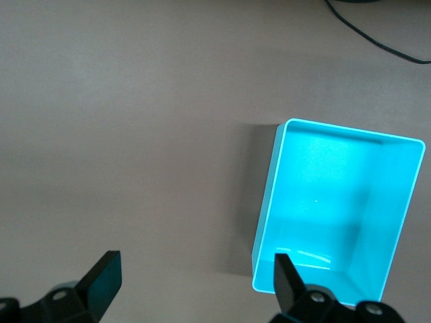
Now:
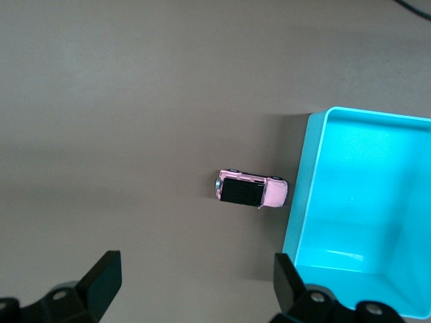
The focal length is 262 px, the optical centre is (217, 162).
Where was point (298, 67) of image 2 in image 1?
[276, 85]
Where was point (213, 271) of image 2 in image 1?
[195, 264]
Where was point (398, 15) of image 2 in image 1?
[361, 45]
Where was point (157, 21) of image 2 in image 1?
[155, 40]
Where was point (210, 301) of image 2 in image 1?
[192, 293]
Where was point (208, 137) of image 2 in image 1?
[196, 142]
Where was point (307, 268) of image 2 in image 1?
hidden
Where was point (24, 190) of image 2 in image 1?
[29, 182]
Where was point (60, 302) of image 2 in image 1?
on the gripper
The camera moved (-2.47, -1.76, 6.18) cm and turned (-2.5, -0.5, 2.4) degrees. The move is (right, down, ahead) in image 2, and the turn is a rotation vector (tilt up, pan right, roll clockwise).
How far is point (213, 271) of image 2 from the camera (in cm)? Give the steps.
In image 1: (195, 264)
Lens distortion: small
Corrected for the turn = (195, 264) rotated by (2.5, 0.5, -2.4) degrees = (202, 252)
Disparity in y = 252 - 271 = -19 px
Pixels from centre = 252 - 162 = 90 px
Depth = (focal length * move down - pixels from centre * move ahead) / disparity = (262 * (-1.76) - 90 * 6.18) / (-19) = (-461.12 - 556.2) / (-19) = -1017.32 / (-19) = 53.5 cm
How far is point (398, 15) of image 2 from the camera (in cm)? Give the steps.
In image 1: (361, 45)
Lens distortion: small
Corrected for the turn = (361, 45) rotated by (2.5, 0.5, -2.4) degrees = (362, 24)
Disparity in x = 362 - 398 = -36 px
Pixels from centre = 362 - 217 = 145 px
Depth = (focal length * move right - pixels from centre * move ahead) / disparity = (262 * (-2.47) - 145 * 6.18) / (-36) = (-647.14 - 896.1) / (-36) = -1543.24 / (-36) = 42.9 cm
